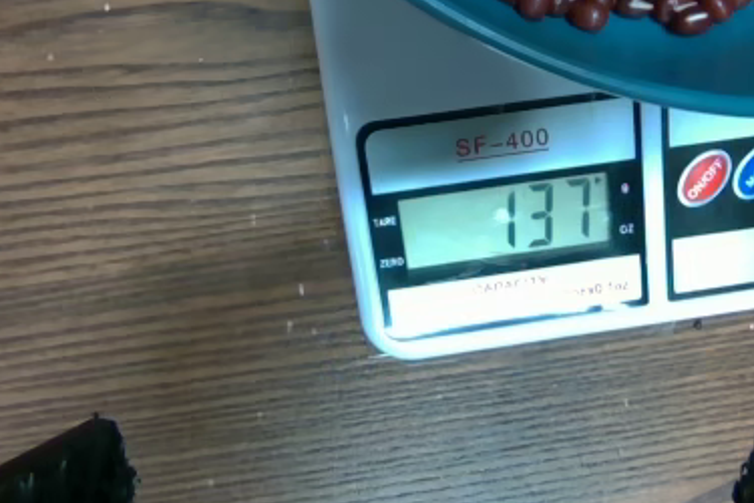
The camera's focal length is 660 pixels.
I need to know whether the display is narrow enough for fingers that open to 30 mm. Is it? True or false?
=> True
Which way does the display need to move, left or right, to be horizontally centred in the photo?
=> left
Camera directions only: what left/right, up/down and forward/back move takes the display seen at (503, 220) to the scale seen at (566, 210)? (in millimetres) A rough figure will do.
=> 16 to the right; 3 up; 1 forward
